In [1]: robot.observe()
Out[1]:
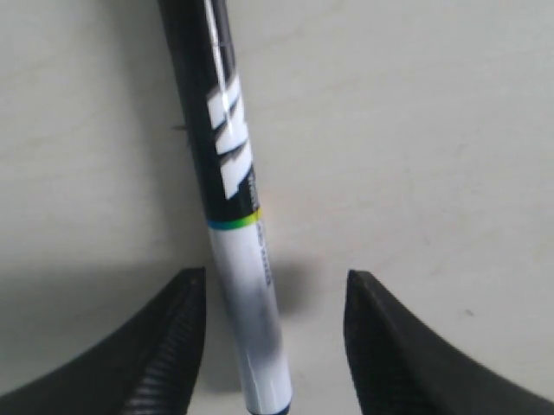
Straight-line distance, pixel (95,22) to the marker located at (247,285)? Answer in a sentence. distance from pixel (95,22) to the marker located at (247,285) is roughly 7.7 centimetres
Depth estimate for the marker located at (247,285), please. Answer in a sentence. The marker located at (247,285) lies at roughly 11.7 centimetres from the camera.
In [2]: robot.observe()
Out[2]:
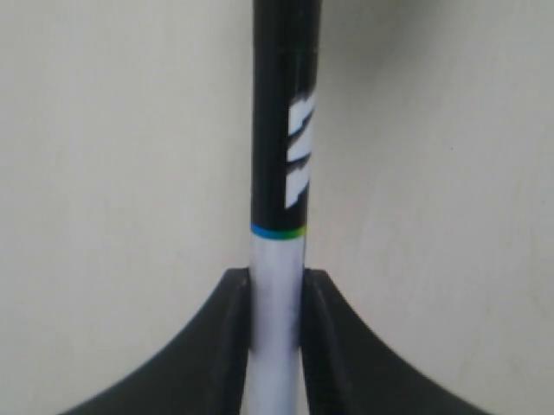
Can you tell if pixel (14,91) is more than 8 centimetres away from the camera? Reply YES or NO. YES
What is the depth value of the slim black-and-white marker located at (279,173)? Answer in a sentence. The slim black-and-white marker located at (279,173) is at a depth of 9.6 centimetres.
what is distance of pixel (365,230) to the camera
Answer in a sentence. Relative to the camera, pixel (365,230) sits at a depth of 16.0 centimetres.
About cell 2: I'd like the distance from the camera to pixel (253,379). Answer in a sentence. The camera sees pixel (253,379) at a depth of 11.6 centimetres.
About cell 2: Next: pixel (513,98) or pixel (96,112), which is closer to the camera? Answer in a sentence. Between pixel (513,98) and pixel (96,112), the one that comes first in depth is pixel (513,98).
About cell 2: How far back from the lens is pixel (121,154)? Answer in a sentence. Pixel (121,154) appears at a camera distance of 17.2 centimetres.
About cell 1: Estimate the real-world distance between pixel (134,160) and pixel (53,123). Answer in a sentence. Taking depth into account, pixel (134,160) and pixel (53,123) are 2.2 centimetres apart.
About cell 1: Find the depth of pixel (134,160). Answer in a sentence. From where the picture was taken, pixel (134,160) is about 11.6 centimetres away.
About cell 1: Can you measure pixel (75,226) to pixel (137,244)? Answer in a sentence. Going straight from pixel (75,226) to pixel (137,244) covers 1.8 centimetres.
